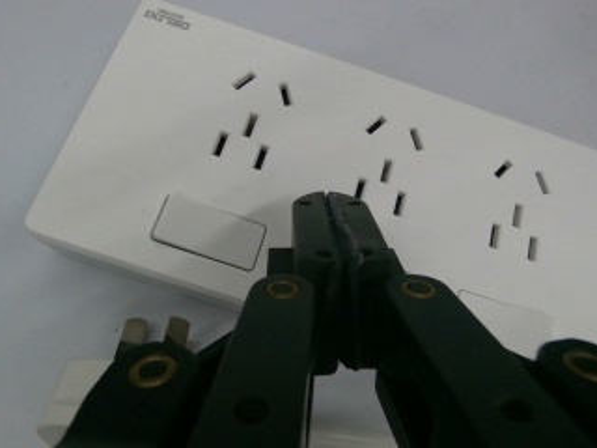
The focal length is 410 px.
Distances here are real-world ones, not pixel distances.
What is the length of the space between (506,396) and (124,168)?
10.7cm

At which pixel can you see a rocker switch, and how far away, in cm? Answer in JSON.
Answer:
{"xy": [208, 230], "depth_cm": 11.3}

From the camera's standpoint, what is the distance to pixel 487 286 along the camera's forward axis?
11.9 cm

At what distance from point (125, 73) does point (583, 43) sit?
194mm

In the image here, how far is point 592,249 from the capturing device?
0.127 metres

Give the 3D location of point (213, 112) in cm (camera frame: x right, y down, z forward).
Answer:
(-2.6, -3.4, 12.4)

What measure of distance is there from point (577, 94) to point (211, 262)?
0.170 metres

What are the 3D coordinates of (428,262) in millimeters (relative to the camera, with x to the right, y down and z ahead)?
(38, 11, 118)

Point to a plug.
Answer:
(140, 340)

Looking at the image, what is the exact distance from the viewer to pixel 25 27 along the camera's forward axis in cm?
15.0

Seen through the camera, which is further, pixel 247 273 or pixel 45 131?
pixel 45 131

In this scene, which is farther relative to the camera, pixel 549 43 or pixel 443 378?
pixel 549 43

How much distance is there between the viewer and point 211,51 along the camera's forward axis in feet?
0.425

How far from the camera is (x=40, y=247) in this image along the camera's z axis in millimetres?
130

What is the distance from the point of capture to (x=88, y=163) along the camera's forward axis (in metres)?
0.115

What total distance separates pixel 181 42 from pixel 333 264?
9.4cm

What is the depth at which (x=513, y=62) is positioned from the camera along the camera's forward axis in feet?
0.568

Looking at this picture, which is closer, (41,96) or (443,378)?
(443,378)

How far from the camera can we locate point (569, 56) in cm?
17.8
